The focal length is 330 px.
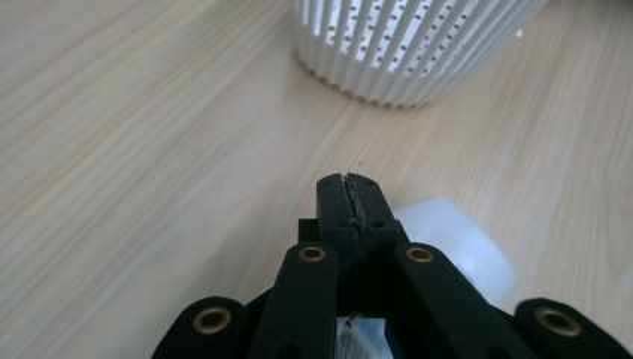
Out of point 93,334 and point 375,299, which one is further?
point 93,334

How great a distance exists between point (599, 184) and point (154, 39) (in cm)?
26.4

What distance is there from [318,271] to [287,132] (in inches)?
4.46

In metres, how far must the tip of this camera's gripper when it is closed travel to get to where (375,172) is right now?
0.058

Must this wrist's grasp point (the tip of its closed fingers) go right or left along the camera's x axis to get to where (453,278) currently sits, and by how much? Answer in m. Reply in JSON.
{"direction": "right", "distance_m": 0.017}

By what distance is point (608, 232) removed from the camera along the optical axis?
0.171 m

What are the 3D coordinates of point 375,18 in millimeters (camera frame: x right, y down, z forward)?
(24, -65, 131)

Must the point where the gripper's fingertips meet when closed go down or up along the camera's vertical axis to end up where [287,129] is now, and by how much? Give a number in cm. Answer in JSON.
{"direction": "up", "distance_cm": 3.4}

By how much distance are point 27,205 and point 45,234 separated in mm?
16

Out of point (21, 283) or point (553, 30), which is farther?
point (553, 30)

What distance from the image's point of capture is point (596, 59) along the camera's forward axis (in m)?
0.220

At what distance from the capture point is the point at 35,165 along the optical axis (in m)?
0.147

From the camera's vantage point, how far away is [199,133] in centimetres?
16.3

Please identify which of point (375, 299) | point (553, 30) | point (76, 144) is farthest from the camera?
point (553, 30)

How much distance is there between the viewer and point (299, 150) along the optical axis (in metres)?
0.166

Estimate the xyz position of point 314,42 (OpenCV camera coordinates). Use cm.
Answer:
(-0.1, -6.7, 15.8)

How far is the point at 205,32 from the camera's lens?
7.36 inches

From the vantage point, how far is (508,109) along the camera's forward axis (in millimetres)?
193

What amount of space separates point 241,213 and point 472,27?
125 mm

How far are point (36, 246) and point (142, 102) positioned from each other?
0.079 meters

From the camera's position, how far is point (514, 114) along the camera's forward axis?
0.632ft

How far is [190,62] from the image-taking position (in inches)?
7.00

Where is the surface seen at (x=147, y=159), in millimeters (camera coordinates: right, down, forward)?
(-81, -10, 155)

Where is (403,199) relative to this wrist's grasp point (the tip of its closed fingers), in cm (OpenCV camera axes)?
(3.4, 0.3, 5.0)

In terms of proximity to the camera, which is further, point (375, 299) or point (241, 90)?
point (241, 90)

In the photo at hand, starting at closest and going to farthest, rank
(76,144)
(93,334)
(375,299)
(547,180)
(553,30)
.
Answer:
(375,299) → (93,334) → (76,144) → (547,180) → (553,30)

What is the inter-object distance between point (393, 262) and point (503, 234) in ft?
0.394
